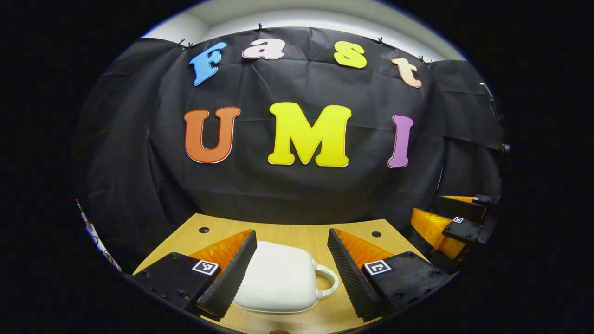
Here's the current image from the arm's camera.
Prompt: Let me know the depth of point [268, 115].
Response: 58.1 centimetres

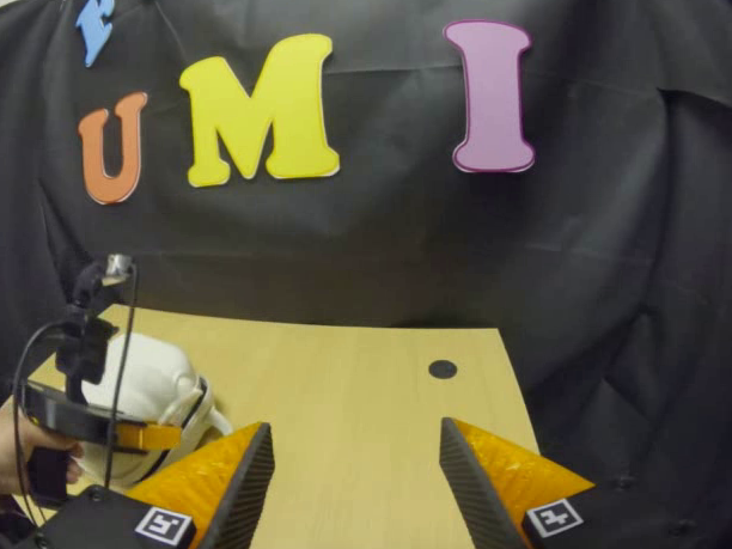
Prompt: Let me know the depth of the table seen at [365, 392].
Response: 67.1 centimetres

